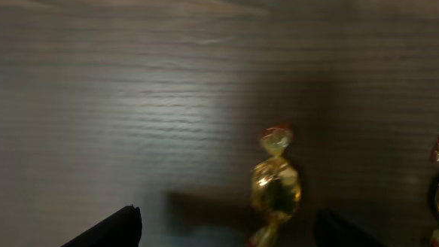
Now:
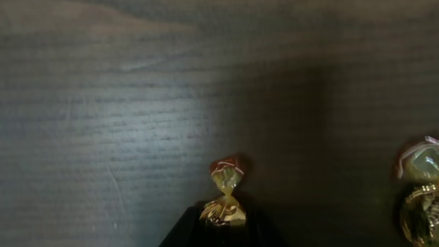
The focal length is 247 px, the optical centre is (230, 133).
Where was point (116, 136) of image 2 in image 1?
[188, 101]
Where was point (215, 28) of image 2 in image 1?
[284, 13]
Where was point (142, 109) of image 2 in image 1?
[213, 79]
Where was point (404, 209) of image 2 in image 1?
out of view
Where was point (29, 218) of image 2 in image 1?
[106, 165]
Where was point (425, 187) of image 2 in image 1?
out of view
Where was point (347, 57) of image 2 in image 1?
[400, 49]
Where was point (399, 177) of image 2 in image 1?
[437, 160]
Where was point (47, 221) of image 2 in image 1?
[121, 170]
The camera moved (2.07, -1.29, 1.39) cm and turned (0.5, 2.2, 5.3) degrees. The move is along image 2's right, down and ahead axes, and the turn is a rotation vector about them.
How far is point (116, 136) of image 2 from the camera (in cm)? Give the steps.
Match in image 1: (188, 101)
Lens distortion: small
Corrected for the turn = (188, 101) rotated by (-0.5, -2.2, -5.3) degrees = (176, 107)
Parallax in x = 176 − 116 = 60 px
Pixels from centre = 176 − 230 = -54 px
Depth = (focal length × move right − pixels from centre × move ahead) / parallax = (247 × 2.07 − (-54) × 1.39) / 60 = (511.29 − (-75.06)) / 60 = 586.35 / 60 = 9.8 cm
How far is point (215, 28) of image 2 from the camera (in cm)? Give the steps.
Match in image 1: (284, 13)
Lens distortion: small
Corrected for the turn = (284, 13) rotated by (-0.5, -2.2, -5.3) degrees = (263, 12)
Parallax in x = 263 − 215 = 48 px
Pixels from centre = 263 − 230 = 33 px
Depth = (focal length × move right − pixels from centre × move ahead) / parallax = (247 × 2.07 − 33 × 1.39) / 48 = (511.29 − 45.87) / 48 = 465.42 / 48 = 9.7 cm
